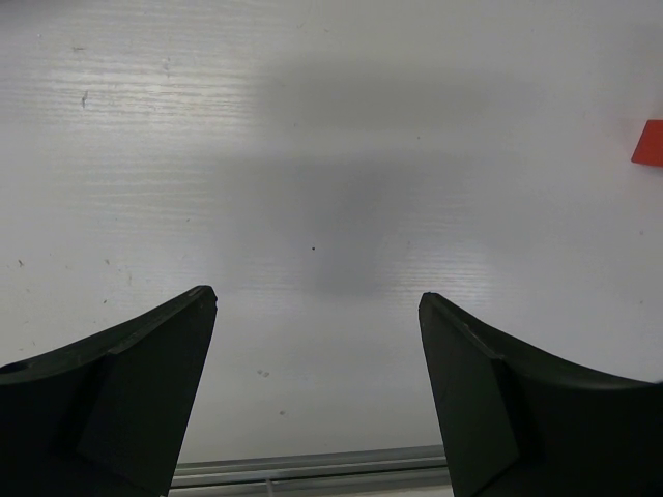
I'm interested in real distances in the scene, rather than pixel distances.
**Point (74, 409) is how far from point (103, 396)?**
0.9 cm

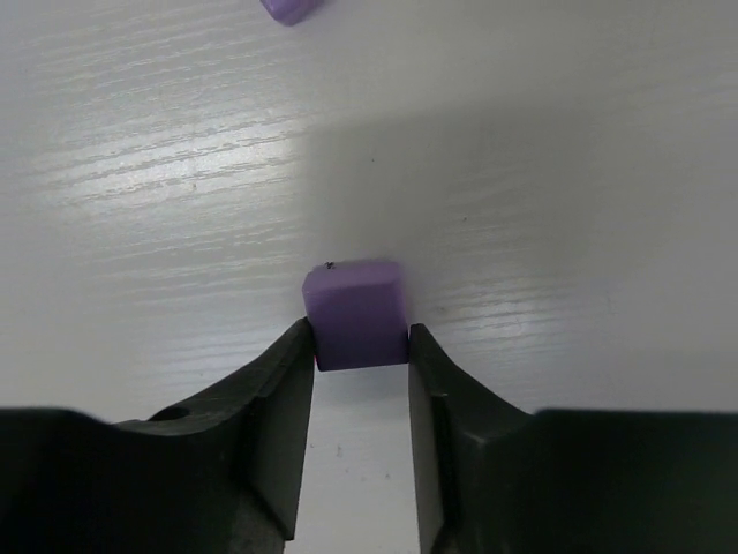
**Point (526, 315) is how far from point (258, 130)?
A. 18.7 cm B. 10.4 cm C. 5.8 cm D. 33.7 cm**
B.

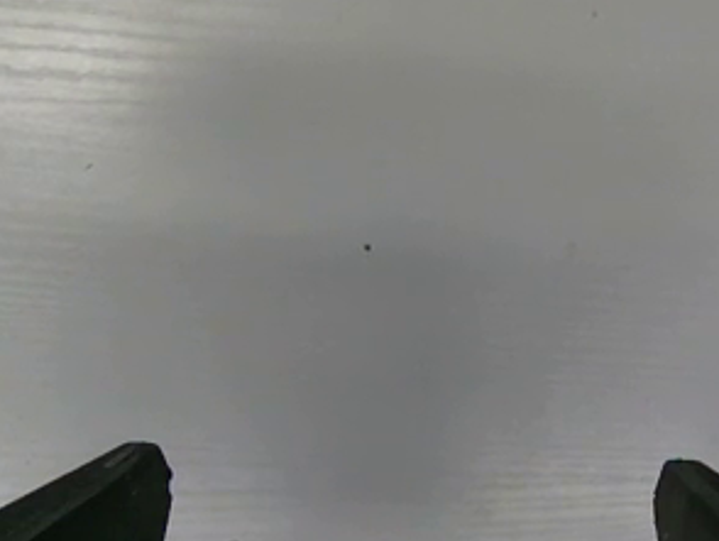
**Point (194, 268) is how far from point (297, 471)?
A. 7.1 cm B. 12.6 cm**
A.

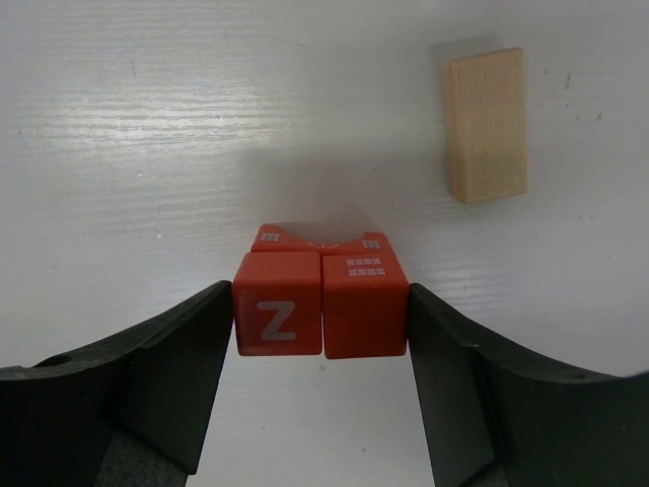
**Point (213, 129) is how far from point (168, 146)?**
2.1 cm

